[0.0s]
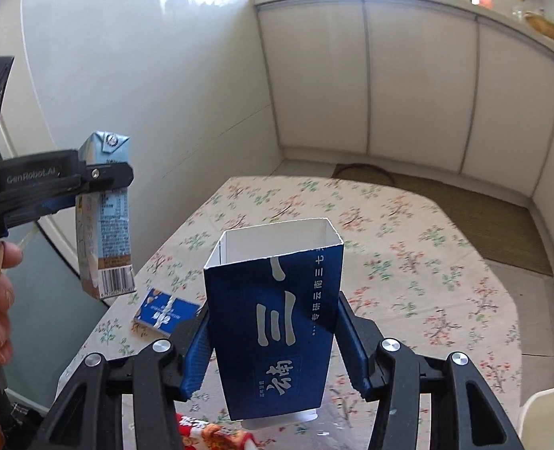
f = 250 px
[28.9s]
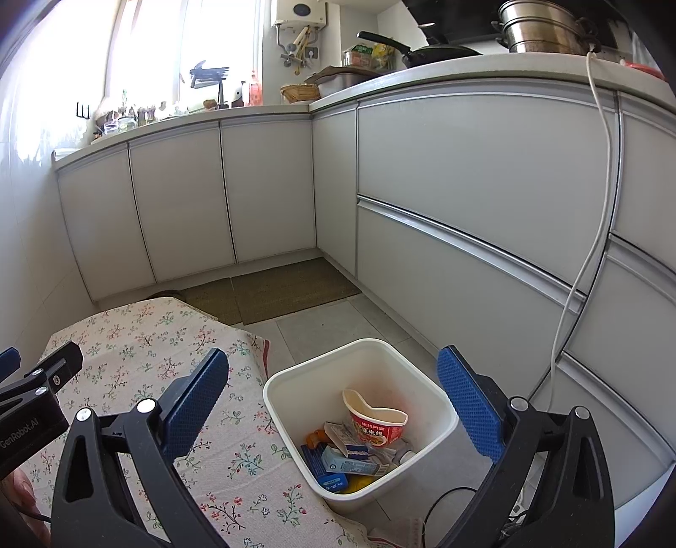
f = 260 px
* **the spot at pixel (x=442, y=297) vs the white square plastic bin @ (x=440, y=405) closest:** white square plastic bin @ (x=440, y=405)
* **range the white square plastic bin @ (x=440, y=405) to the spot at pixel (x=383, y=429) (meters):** 0.098
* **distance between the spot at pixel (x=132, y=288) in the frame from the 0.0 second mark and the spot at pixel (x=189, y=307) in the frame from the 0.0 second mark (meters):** 0.159
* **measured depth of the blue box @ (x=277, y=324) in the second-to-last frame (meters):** 0.098
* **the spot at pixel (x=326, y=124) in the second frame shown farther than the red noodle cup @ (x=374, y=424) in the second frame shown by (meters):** 0.542
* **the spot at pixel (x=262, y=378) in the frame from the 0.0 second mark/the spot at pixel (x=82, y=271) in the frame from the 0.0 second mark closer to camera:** spot at pixel (x=262, y=378) in the frame from the 0.0 second mark
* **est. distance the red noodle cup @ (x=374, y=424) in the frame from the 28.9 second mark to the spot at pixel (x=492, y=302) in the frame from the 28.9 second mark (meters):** 0.325
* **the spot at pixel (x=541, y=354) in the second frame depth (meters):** 0.349
